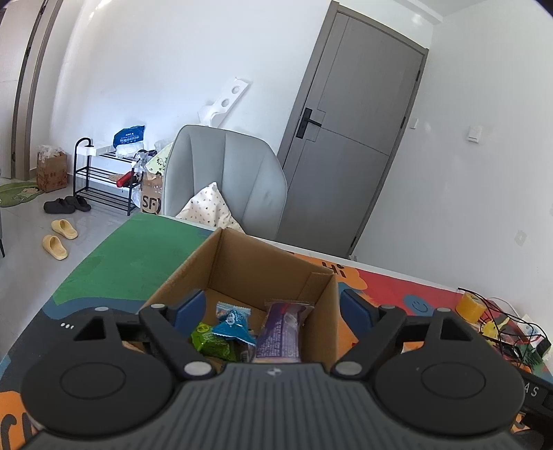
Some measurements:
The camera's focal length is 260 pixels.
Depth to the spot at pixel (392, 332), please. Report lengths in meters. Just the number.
0.08
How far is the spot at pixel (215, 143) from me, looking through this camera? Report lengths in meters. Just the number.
0.85
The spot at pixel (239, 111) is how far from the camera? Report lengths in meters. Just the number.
1.69
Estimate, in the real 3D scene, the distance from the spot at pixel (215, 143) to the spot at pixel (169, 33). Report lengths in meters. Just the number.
1.42
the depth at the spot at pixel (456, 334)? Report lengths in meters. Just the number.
0.07
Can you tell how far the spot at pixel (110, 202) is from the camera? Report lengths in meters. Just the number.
1.81
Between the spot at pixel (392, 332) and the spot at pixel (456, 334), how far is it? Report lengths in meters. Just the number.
0.03
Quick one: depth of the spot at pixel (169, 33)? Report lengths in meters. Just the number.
1.39
